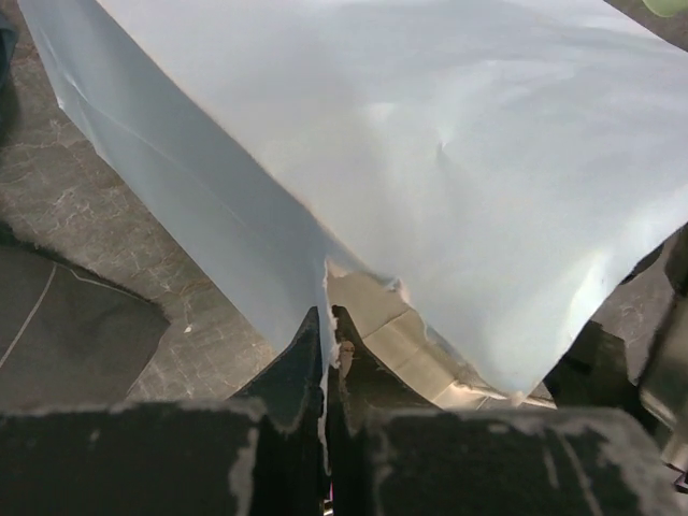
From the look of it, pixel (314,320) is 128 millimeters from the camera.
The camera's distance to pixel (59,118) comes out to 282 millimeters.
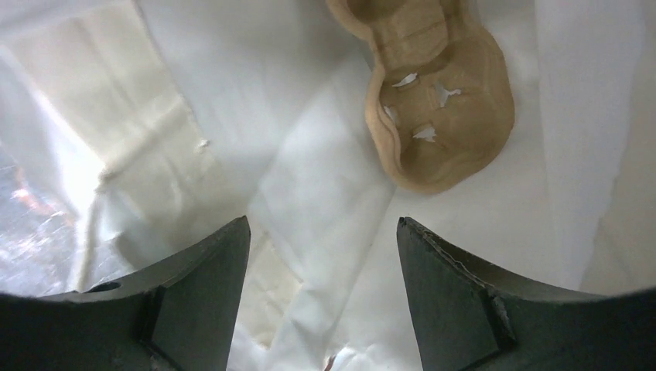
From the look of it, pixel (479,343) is 70 millimeters from the camera.
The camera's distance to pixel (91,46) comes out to 222 millimeters.
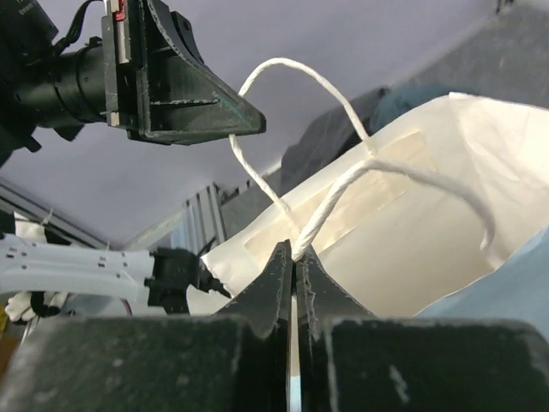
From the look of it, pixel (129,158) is 764 millimeters from the camera.
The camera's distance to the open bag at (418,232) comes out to 245 millimeters.
